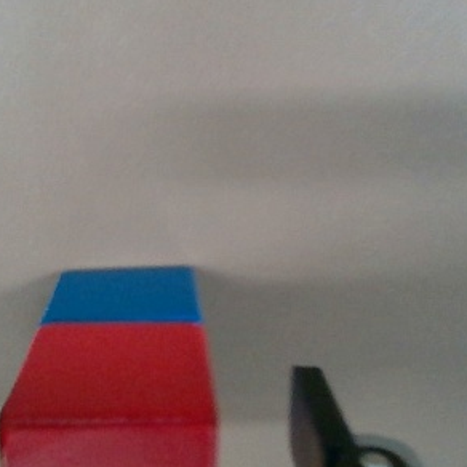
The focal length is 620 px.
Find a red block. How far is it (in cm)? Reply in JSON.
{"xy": [109, 418], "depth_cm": 14.1}
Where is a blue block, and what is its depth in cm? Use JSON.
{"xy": [127, 295], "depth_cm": 21.0}
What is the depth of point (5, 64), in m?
0.22
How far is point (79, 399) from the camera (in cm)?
14.8
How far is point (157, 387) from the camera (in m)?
0.15
